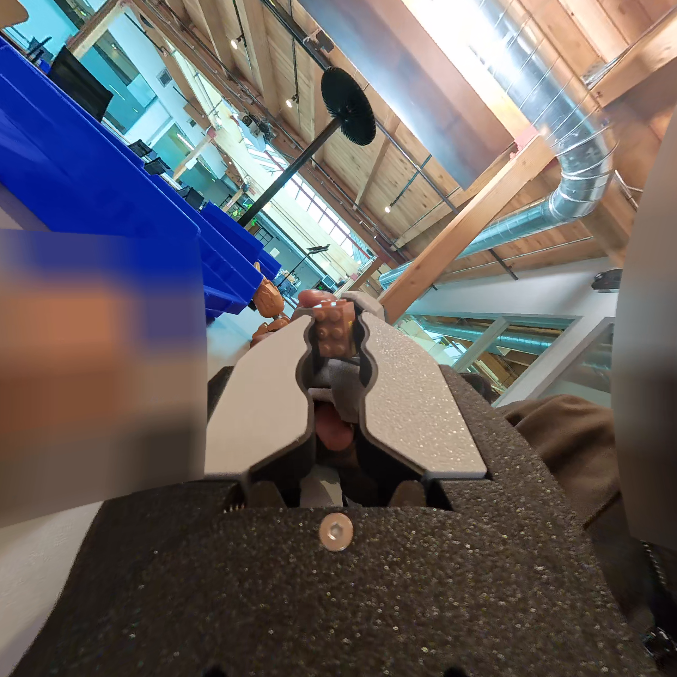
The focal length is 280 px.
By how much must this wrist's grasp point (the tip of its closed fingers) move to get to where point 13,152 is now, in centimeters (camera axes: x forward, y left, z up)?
(12.7, 30.9, 16.8)

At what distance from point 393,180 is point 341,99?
11.851 feet

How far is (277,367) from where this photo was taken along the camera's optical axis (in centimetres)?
9.4

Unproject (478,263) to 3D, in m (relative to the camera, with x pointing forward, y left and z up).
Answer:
(4.858, -2.391, 1.288)

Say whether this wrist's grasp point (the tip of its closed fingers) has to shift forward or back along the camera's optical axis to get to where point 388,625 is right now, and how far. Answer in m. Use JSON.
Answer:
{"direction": "back", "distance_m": 0.104}

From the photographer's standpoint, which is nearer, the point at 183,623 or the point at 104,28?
the point at 183,623

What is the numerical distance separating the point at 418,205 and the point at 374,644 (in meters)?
5.453

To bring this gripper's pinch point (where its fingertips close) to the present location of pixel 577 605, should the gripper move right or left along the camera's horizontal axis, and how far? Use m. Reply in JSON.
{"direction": "right", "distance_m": 0.038}

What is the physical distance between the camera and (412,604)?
4.2cm

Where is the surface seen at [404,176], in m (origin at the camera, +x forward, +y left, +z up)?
(4.454, -1.037, 2.541)

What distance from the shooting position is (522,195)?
298.3 centimetres

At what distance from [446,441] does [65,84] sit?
362.3 cm

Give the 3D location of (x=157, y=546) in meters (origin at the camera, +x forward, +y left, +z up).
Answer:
(0.051, 0.033, -0.037)

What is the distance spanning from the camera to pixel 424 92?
2.044 m

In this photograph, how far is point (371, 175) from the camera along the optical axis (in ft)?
15.380

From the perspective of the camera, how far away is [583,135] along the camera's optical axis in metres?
1.552

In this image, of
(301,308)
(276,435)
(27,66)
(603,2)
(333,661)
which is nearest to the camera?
(333,661)

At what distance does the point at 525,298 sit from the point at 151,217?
365.3cm

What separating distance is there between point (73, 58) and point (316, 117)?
325.8cm

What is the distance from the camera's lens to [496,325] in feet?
10.647

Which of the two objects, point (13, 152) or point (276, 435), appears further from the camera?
point (13, 152)

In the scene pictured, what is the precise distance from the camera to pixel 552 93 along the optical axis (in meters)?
1.516

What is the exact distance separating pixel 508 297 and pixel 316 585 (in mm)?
4016

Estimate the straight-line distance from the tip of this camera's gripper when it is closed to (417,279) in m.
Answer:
1.925

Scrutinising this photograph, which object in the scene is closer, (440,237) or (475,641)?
(475,641)

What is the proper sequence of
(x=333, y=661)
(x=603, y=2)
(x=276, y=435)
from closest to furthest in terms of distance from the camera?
(x=333, y=661)
(x=276, y=435)
(x=603, y=2)

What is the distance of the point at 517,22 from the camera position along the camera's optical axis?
1.444 meters
